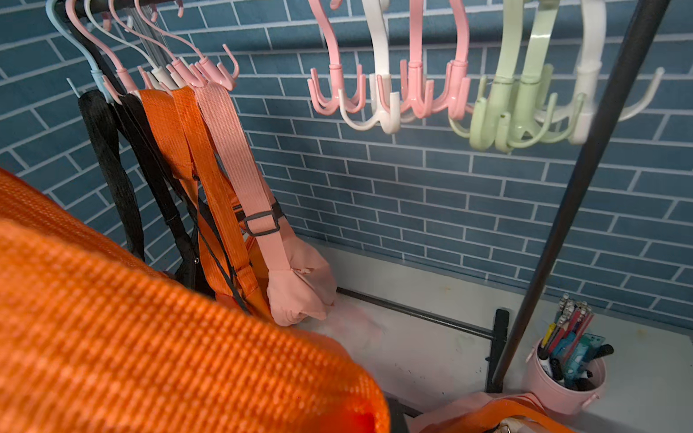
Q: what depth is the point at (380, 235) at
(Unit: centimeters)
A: 79.7
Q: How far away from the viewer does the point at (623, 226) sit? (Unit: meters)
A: 0.472
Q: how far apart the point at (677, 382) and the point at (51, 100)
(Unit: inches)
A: 48.5
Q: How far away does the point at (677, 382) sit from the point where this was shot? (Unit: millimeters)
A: 452
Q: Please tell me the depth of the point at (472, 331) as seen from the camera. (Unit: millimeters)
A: 581
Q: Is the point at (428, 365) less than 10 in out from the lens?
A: No
